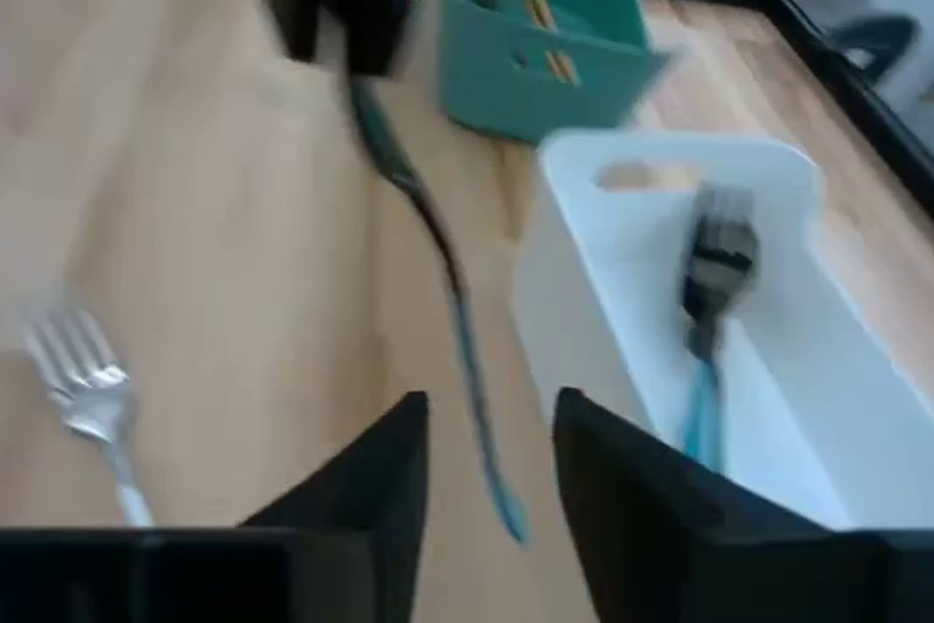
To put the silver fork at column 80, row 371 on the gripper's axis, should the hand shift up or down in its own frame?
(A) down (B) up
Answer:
A
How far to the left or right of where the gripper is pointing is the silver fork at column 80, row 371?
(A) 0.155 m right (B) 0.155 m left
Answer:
B
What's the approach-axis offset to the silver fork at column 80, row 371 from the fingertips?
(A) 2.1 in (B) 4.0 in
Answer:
B
